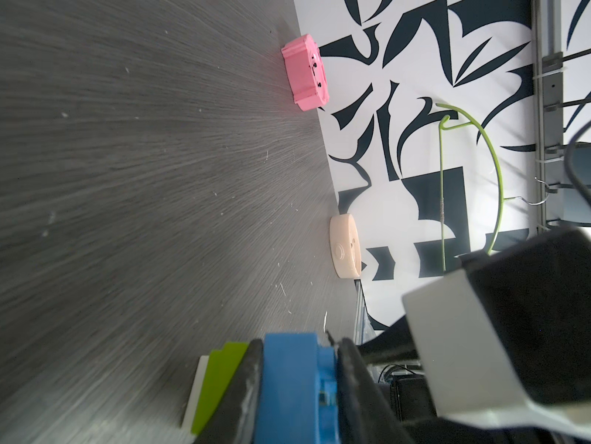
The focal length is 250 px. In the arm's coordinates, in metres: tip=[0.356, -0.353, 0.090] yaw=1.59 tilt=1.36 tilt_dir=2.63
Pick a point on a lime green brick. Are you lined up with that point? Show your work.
Lime green brick: at (219, 380)
Where the gripper would land, going straight down: (156, 358)
Error right in the picture ≈ 0.014 m
Error up in the picture ≈ -0.009 m
Picture right, in the arm's axes = (cos(yaw), sin(yaw)) = (cos(1.59), sin(1.59)) = (-0.019, 1.000)
Picture up, in the arm's axes = (-sin(yaw), cos(yaw)) = (-1.000, -0.019)
Move = error right × picture right + error up × picture up = 0.014 × (-0.019, 1.000) + (-0.009) × (-1.000, -0.019) = (0.009, 0.014) m
New position = tip + move = (0.356, -0.353) + (0.009, 0.014) = (0.365, -0.339) m
Length of the move = √(0.009² + 0.014²) = 0.017 m
Lined up (within 0.02 m)? 0.017 < 0.02, so yes
